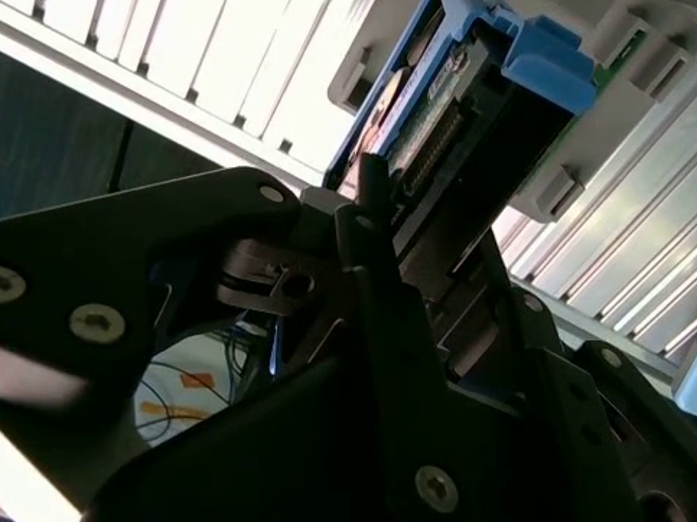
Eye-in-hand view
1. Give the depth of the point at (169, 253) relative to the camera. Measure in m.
Its depth is about 0.091m.
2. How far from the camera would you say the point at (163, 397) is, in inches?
The depth is 63.4in.
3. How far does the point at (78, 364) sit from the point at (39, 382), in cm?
Straight line: 0.5cm.
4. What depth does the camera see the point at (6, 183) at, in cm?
Around 144.7cm.
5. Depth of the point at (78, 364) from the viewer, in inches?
2.6in.
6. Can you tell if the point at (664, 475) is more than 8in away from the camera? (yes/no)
no
